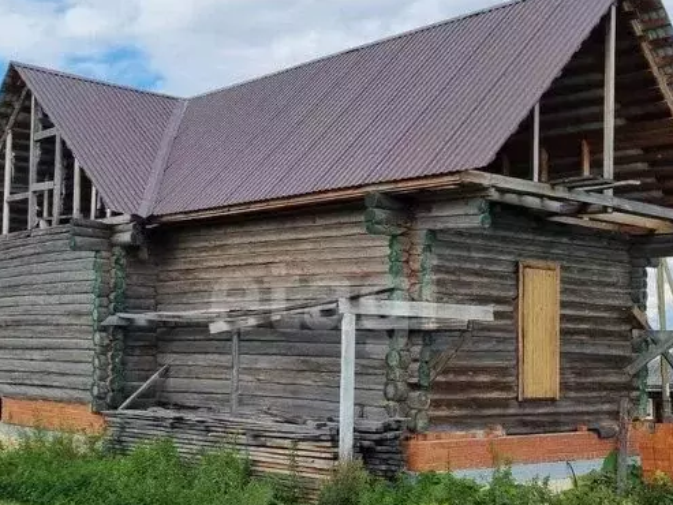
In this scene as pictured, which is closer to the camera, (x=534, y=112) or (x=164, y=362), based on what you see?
(x=534, y=112)

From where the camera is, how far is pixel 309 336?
632 inches

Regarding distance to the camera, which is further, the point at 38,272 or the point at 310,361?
the point at 38,272

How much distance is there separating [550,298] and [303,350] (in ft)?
12.8

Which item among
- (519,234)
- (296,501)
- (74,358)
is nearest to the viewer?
(296,501)

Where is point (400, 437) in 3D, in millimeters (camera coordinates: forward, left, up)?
(13776, -838, -2416)

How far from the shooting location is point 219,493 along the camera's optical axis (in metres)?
13.2

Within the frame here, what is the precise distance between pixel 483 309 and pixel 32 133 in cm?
1014

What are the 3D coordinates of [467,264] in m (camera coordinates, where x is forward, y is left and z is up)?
(15.09, -1.86, -0.17)

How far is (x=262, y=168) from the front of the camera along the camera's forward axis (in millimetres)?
17371

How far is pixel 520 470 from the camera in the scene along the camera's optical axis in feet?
50.9

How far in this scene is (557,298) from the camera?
16.6 metres

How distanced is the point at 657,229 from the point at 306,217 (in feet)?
19.2

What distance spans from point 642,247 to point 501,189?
5.39 metres

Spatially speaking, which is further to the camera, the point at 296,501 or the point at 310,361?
the point at 310,361

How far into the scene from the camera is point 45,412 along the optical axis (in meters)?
19.5

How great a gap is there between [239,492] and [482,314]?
4246mm

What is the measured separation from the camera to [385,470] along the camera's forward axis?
1355 centimetres

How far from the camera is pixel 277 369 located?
16502mm

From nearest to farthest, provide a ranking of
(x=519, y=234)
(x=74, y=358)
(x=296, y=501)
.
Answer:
(x=296, y=501)
(x=519, y=234)
(x=74, y=358)

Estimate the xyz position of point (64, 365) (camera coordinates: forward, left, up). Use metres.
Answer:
(19.10, 4.91, -2.04)

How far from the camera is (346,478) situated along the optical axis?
1283 cm

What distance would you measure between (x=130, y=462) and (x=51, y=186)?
679cm
